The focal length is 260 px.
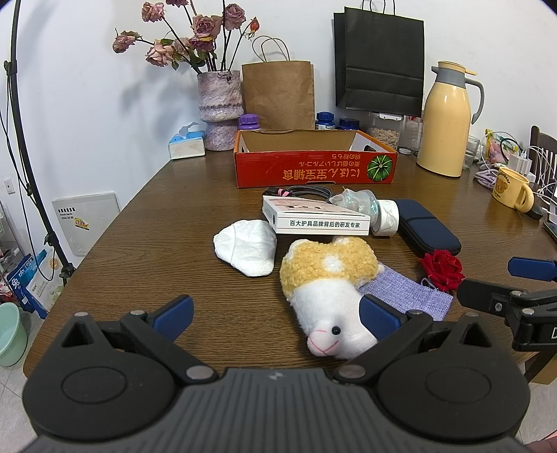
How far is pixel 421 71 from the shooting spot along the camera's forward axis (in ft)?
1.925

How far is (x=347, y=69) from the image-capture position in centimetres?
61.4

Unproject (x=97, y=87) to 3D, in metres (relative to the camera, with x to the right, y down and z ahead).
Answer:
(-0.667, -0.538, 0.680)

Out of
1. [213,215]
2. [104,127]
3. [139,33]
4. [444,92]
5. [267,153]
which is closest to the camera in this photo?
[213,215]

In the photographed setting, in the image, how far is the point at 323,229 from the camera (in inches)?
9.83

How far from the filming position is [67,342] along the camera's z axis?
0.201 ft

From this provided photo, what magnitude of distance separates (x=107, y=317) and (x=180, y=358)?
0.240 m

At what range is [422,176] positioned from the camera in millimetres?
573

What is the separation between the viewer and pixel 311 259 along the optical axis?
0.223 meters

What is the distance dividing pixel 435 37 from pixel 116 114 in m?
1.198

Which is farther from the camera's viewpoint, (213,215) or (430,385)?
(213,215)

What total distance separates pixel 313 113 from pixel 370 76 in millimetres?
216

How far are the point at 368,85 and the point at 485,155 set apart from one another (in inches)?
24.04

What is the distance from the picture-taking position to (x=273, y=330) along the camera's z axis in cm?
23.0

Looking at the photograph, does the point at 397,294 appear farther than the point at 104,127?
No

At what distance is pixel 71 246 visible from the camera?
3.455ft

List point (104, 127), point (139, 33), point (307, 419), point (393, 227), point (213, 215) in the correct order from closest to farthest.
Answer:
1. point (307, 419)
2. point (393, 227)
3. point (213, 215)
4. point (139, 33)
5. point (104, 127)

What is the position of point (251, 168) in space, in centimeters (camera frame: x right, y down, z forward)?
(-4.7, -11.9, 47.4)

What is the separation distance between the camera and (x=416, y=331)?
0.252 ft

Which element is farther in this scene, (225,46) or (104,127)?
(104,127)

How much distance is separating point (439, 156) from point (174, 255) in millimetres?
664

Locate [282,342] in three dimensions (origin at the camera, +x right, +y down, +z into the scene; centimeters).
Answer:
(0.5, 9.9, 21.9)

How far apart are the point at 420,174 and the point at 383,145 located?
0.144 meters
